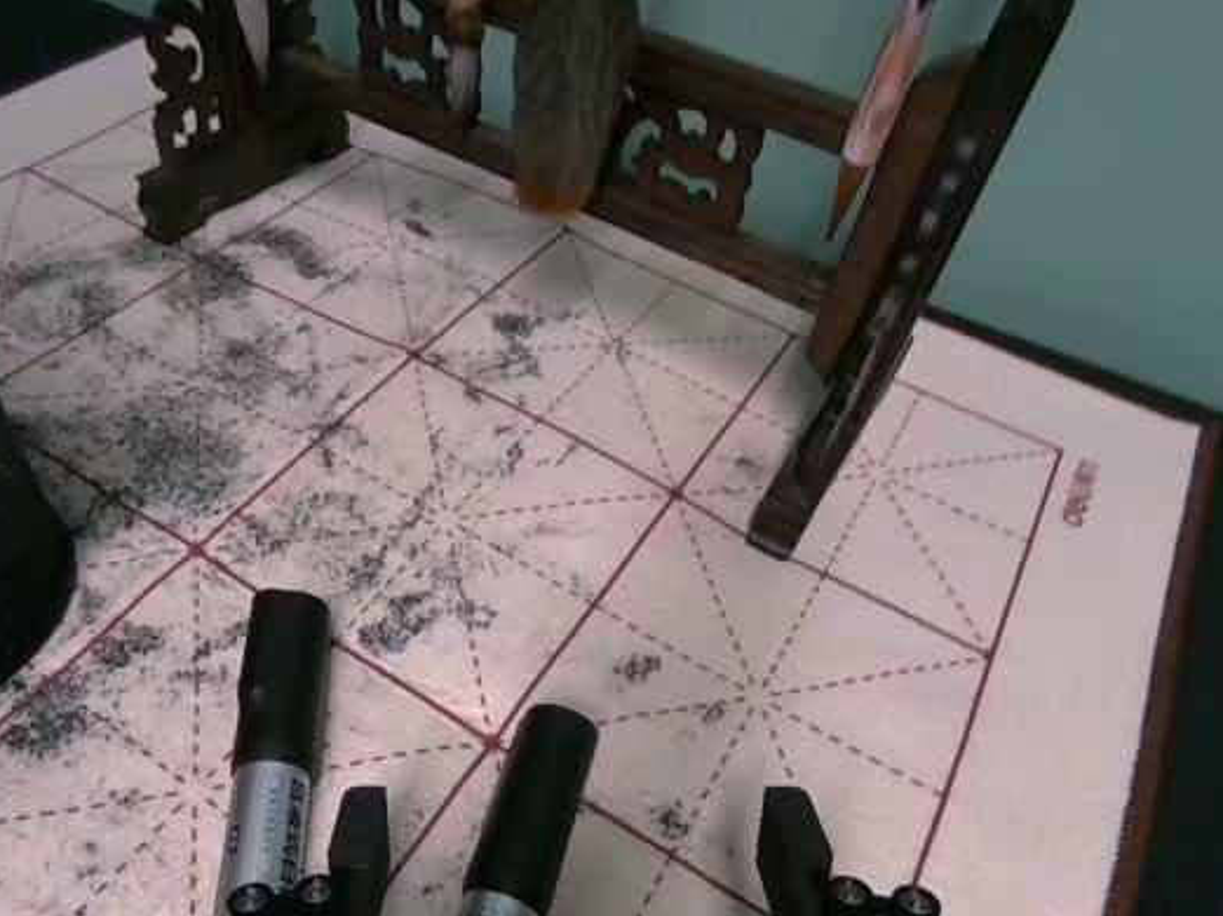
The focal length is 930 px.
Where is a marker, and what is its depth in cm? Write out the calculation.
Location: (280, 729)
Endpoints: (226, 837), (303, 846)
Size in the image = sqrt((303 - 226)^2 + (846 - 837)^2) = 78 px
Physical size: about 1.6 cm
Depth = focal length * physical size / size in the image = 930 * 1.6 / 78 = 19.1 cm
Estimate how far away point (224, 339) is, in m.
0.308
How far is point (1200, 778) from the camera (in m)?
0.230
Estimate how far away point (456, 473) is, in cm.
27.7
